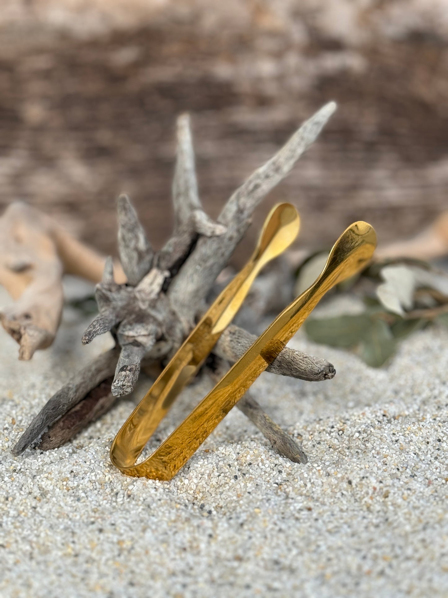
Quick one: depth of the gold tong seen at (246,366)?
=> 25.4 centimetres.
If I'm looking through this camera, how far away is the green leaf seen at (339,330)?
=> 33.8 centimetres.
From where this photo was taken, how far away is the weathered driftwood seen at (179,285)?
=> 29.7 centimetres.
Please tell me whether pixel (429,80) or pixel (147,417) is farther from the camera.
=> Pixel (429,80).
Is pixel (31,143) less than 27 centimetres from the camera? Return a boolean.
=> False
From where this photo was taken, how far away is pixel (347,399)?
=> 29.7 centimetres.
